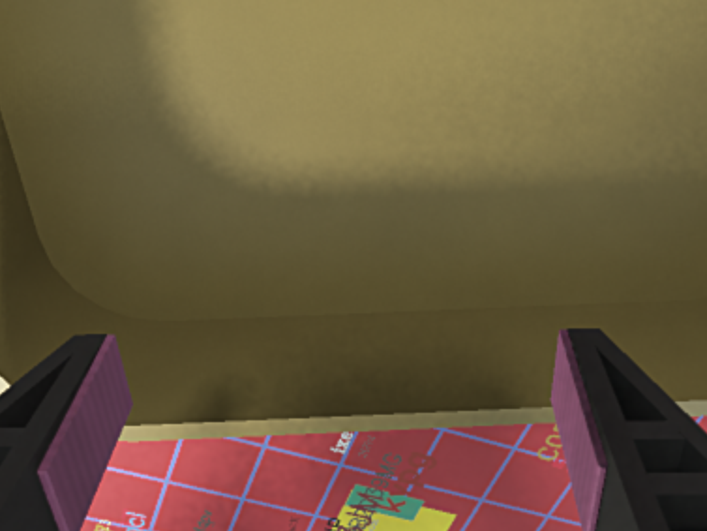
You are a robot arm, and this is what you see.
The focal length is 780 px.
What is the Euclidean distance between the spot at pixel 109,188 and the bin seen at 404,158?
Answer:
Around 0.095 m, point to point.
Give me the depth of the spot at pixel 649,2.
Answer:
Estimated at 0.224 m.
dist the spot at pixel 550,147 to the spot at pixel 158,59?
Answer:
Looks like 0.123 m.
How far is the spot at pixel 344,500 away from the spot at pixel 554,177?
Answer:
The distance is about 0.169 m.
